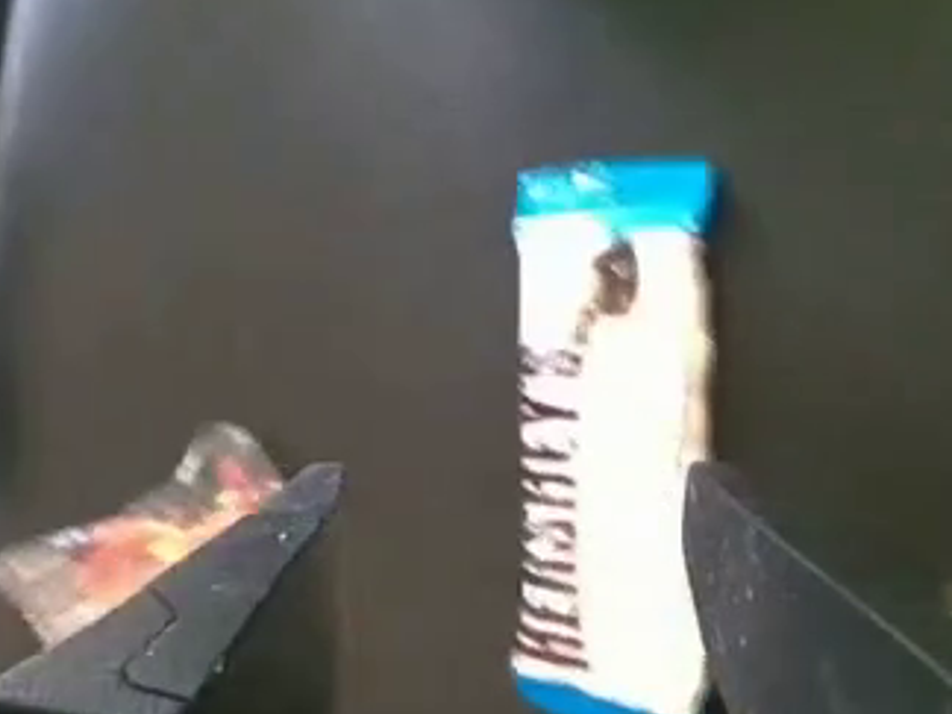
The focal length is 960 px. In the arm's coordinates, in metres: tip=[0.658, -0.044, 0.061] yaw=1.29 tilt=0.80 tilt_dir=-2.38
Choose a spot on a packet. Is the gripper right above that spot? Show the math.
Packet: at (609, 215)
Spot straight below the gripper: (730, 462)
Gap right in the picture: about -0.016 m
Gap up in the picture: about 0.039 m
Picture right, in the arm's axes = (cos(yaw), sin(yaw)) = (cos(1.29), sin(1.29)) = (0.277, 0.961)
Picture up, in the arm's axes = (-sin(yaw), cos(yaw)) = (-0.961, 0.277)
Move = gap right * picture right + gap up * picture up = -0.016 * (0.277, 0.961) + 0.039 * (-0.961, 0.277) = (-0.042, -0.005) m
New position = tip + move = (0.658, -0.044) + (-0.042, -0.005) = (0.616, -0.049) m
Length of the move = sqrt((-0.042)^2 + (-0.005)^2) = 0.042 m
Lined up (within 0.02 m)? 0.042 >= 0.02, so no
